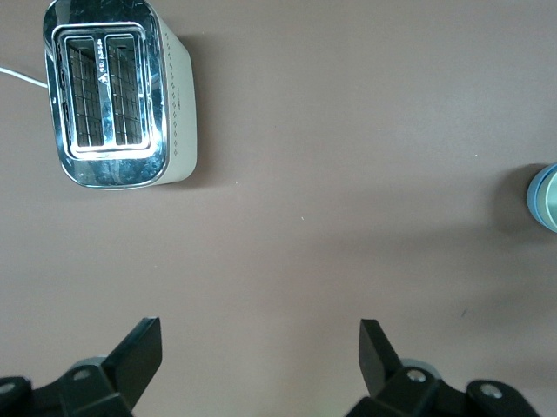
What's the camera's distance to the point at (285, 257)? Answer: 64.3 centimeters
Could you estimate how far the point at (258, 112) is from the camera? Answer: 60.7 centimeters
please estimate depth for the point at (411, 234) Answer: 63.6 centimeters
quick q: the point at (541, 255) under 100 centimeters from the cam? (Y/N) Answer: Y
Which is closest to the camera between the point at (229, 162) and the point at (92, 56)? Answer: the point at (92, 56)
